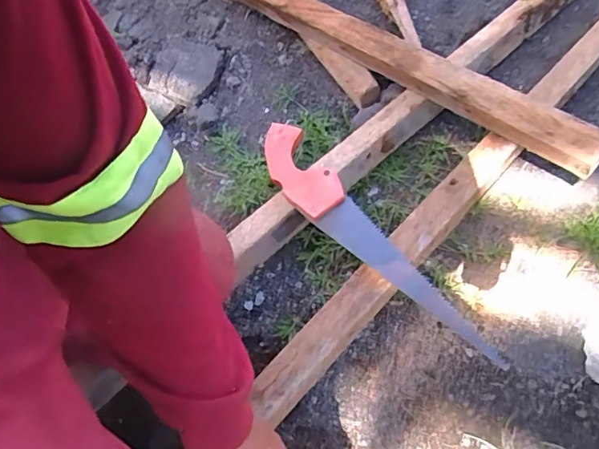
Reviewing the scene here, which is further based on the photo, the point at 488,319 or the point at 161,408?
the point at 488,319

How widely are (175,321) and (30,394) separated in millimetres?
163

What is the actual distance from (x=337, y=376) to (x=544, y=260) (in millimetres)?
309

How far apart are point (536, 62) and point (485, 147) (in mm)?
217

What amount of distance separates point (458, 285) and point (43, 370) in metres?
0.479

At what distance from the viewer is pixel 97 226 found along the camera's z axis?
303mm

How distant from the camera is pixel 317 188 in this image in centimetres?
67.3

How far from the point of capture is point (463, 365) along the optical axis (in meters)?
0.600

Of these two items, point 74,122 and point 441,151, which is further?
point 441,151

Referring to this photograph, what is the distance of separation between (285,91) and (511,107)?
408 millimetres

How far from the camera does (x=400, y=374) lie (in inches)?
23.96

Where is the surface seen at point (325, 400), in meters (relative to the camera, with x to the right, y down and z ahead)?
(0.033, 0.215, 0.606)

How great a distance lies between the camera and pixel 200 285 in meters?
0.362

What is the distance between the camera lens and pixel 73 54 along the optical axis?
0.256 m

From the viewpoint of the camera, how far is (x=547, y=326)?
59.0 cm

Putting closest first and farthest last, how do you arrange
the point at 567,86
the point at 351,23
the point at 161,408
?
1. the point at 161,408
2. the point at 567,86
3. the point at 351,23

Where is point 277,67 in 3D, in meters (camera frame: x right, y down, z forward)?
(-0.039, -0.290, 0.926)

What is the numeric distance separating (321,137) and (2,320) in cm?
51.8

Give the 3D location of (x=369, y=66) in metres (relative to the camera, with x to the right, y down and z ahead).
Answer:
(0.114, -0.257, 0.799)

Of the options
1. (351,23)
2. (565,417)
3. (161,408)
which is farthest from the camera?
(351,23)

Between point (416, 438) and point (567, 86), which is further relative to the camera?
point (567, 86)

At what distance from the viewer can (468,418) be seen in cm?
56.6

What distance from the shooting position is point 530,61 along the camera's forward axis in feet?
2.566
